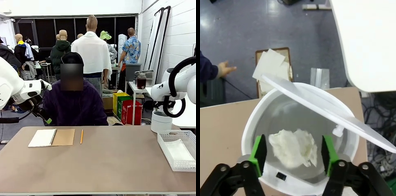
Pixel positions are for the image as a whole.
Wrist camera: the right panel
Subtracting the depth of the white round bin at [254, 122] from that of the point at [272, 7] gives 1.10 meters.
The additional distance from the camera to the point at [256, 23], beyond the point at [231, 180], is 1.16 meters.
In this image, the depth of the point at [270, 16] is roughly 1.26 meters.
The distance from the camera to the point at [351, 149] comes out to 0.17 meters.
The point at [376, 184] and the point at [231, 180] are 0.09 meters apart.
The picture puts the point at [376, 184] at a depth of 0.07 meters.
The distance from the camera to the point at [354, 25] is 0.34 meters.
The actual distance between the white round bin at [254, 122] and the point at [354, 25] is close to 0.35 meters.
